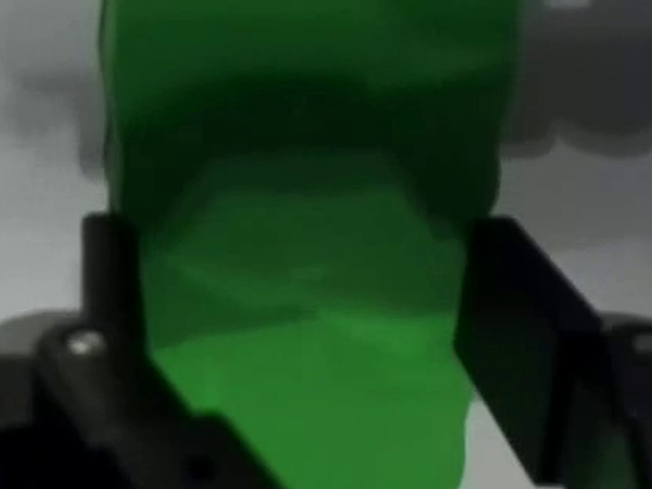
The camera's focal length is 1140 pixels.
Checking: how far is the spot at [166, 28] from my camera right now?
about 14.5 centimeters
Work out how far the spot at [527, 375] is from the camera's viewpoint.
about 15.0 centimeters
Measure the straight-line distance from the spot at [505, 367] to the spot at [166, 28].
about 6.2 centimeters
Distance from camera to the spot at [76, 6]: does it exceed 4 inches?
yes
